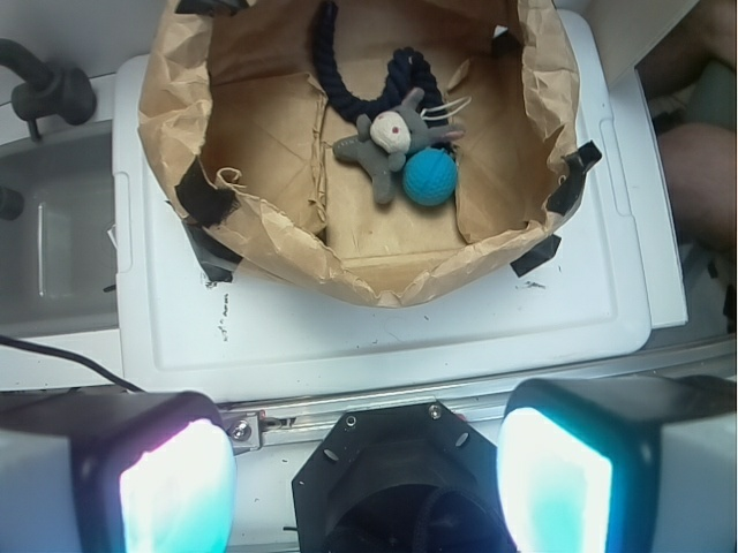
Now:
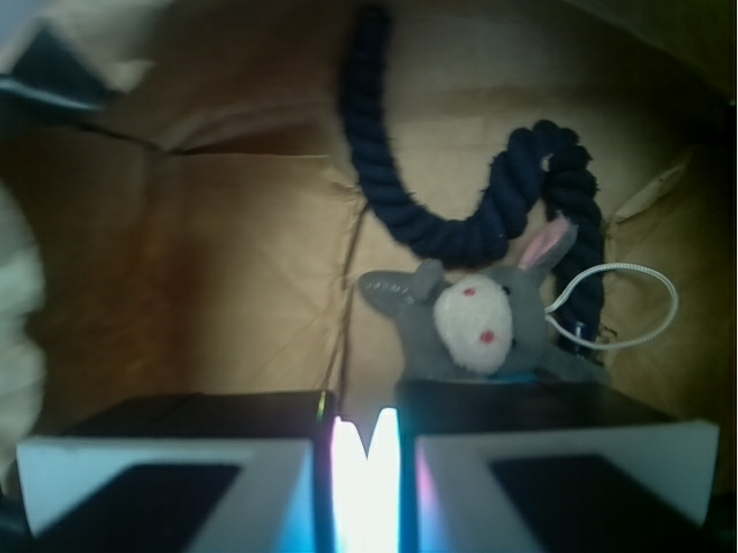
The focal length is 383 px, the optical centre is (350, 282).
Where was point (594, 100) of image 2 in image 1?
[430, 46]
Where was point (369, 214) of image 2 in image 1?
[329, 108]
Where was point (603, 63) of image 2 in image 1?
[431, 28]
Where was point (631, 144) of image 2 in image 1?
[450, 64]
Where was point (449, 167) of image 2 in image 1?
[367, 82]
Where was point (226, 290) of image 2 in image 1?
[247, 159]
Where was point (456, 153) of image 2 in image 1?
[370, 75]
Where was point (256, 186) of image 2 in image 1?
[263, 98]
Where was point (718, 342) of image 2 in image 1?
[510, 147]
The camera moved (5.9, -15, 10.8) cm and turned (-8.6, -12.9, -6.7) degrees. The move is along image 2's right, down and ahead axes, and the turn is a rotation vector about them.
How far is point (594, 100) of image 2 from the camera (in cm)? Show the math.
Match in image 1: (430, 46)
Lens distortion: too large to triangulate
Depth: about 13.4 cm
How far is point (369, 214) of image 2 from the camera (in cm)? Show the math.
Match in image 1: (329, 108)
Lens distortion: small
With the camera's turn undone = (329, 108) rotated by (8.6, 12.9, 6.7) degrees = (444, 32)
Shift in y = 32 - 214 = -182 px
Pixels from centre = 32 - 282 = -250 px
Depth = (focal length * move down - pixels from centre * move ahead) / shift = (383 * (-15) - (-250) * 10.8) / (-182) = (-5745 - (-2700)) / (-182) = -3045 / (-182) = 16.7 cm
